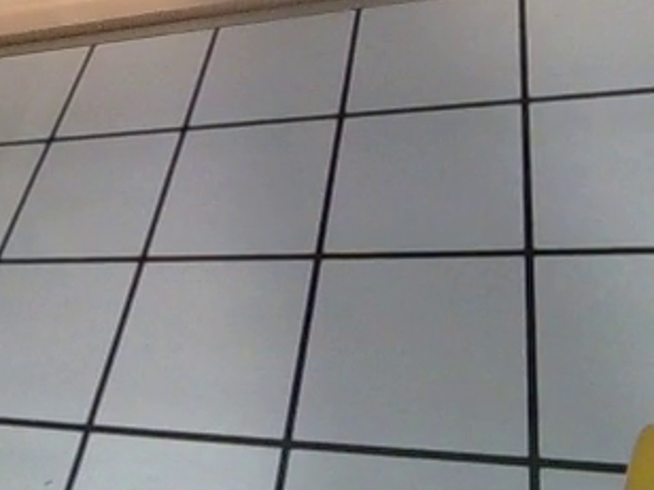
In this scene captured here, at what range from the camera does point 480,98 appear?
47.3 cm

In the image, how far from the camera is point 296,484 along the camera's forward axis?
14.24 inches

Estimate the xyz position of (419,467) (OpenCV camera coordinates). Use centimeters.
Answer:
(3.5, 8.9, 35.6)

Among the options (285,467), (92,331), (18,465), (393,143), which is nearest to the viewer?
(285,467)

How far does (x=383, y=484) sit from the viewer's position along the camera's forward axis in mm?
355

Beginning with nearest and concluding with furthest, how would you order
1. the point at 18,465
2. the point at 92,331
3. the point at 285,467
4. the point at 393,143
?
the point at 285,467, the point at 18,465, the point at 92,331, the point at 393,143

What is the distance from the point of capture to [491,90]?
0.47 meters

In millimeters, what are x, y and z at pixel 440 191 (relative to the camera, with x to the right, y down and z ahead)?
(56, -28, 440)

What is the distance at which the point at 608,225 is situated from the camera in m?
0.41

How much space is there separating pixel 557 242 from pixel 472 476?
0.12m

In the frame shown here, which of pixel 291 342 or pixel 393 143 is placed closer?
pixel 291 342

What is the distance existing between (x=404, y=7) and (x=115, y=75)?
0.659ft

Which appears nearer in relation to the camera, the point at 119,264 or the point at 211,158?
the point at 119,264

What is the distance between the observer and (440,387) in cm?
37.5

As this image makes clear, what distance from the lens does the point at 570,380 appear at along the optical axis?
1.198 feet

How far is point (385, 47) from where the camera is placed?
1.692ft

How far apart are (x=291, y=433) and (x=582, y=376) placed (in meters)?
0.12

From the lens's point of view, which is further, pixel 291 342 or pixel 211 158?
pixel 211 158

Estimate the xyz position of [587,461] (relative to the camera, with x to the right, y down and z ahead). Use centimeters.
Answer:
(9.6, 8.1, 34.5)

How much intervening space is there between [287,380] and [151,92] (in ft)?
0.80

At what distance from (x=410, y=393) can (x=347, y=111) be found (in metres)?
0.18

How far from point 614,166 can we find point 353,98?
148 mm

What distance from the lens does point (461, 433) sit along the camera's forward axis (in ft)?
1.18
